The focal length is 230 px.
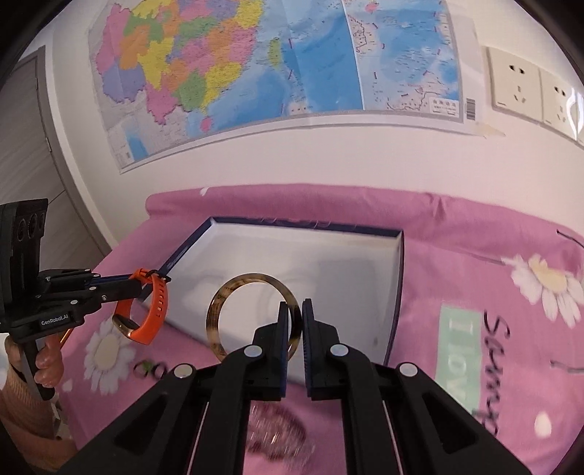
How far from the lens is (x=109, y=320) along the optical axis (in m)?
0.258

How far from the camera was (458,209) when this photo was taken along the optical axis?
24.2 cm

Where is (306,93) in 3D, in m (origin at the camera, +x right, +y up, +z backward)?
(0.017, 0.217, -0.249)

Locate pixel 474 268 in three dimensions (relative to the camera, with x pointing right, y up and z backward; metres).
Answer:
(0.217, -0.018, -0.202)

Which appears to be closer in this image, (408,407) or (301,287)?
(408,407)

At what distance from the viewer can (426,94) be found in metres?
0.185

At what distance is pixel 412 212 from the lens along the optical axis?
0.903ft

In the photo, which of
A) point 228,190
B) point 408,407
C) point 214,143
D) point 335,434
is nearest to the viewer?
point 408,407

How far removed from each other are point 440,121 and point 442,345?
0.838ft

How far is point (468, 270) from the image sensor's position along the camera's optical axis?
0.203 meters

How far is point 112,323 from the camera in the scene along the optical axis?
25.2 cm

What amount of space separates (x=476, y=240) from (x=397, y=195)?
14.0cm

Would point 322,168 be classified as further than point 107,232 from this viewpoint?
No

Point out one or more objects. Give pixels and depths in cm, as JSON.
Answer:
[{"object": "bed", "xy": [456, 234], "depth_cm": 25.4}]

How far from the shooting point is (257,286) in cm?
25.8

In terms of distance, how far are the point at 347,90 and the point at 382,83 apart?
0.047 m

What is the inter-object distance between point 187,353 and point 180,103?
430 millimetres

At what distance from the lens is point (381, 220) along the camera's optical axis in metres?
0.302
